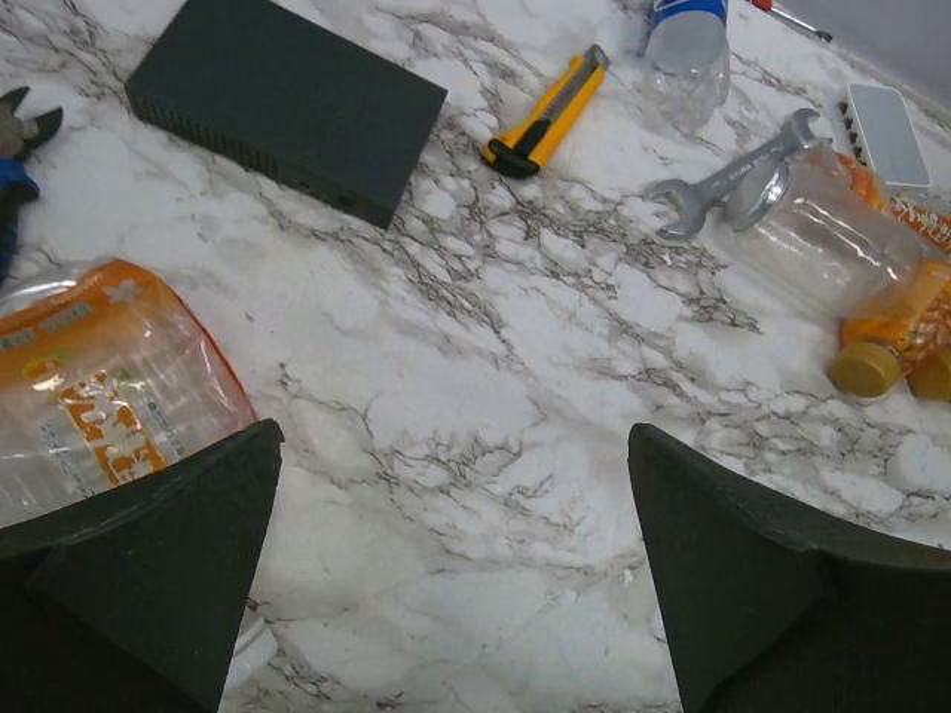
In which direction, right or left, would the bottle located at (688,48) travel across the frame if it were taken away from the middle?
Answer:
right
If you read the image row by row starting at the bottom edge, which of the cap located at (764,186) or the bottle located at (688,48) comes up first?
Answer:
the cap
If the gripper visits the cap located at (764,186) and then comes home, is the homeward part of the trip rightward as seen from the wrist camera?
Answer:
no
